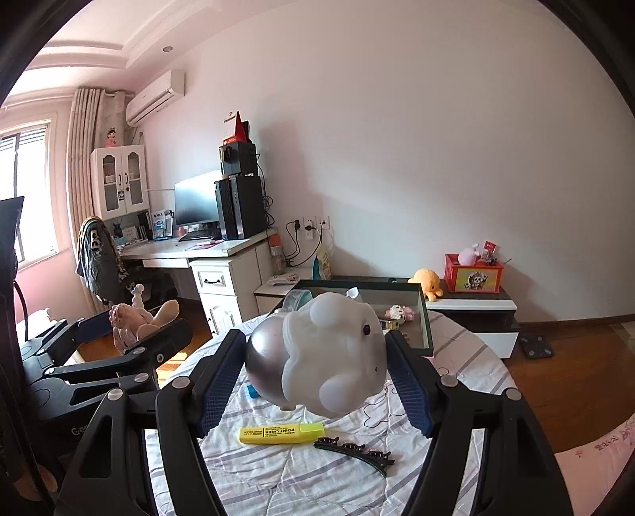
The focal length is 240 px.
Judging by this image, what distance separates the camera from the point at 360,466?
19.3 centimetres

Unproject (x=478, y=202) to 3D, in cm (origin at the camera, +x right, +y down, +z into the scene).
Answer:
(95.2, -40.2, 113.5)

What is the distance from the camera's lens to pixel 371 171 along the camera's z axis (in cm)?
129.6

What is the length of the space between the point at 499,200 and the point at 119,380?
5.303ft

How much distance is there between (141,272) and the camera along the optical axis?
1521 millimetres

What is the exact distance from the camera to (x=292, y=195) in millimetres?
1490

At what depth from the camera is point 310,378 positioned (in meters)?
0.082

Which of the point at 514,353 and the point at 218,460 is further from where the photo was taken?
the point at 514,353

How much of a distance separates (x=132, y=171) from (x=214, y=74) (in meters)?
1.194

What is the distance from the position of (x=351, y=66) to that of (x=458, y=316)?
1.571m

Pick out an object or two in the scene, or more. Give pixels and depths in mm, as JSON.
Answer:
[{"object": "yellow highlighter", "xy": [281, 432], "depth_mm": 235}, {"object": "dark open tray", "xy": [424, 318], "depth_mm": 378}, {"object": "striped bed sheet", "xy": [297, 476], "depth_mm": 186}, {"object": "black hair clip", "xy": [357, 450], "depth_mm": 207}, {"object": "red toy box", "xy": [474, 274], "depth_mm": 1088}, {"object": "yellow plush", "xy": [426, 281], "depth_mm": 1119}]

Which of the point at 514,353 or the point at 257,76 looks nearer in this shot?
the point at 514,353

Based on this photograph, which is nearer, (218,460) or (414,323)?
(218,460)

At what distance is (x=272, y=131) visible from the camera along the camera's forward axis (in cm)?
138.9

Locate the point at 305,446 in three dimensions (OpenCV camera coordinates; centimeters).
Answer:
(-0.8, 19.7, 22.6)

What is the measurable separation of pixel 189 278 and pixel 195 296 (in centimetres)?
18.2

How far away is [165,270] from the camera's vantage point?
2.013 metres

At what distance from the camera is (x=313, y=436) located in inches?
9.12
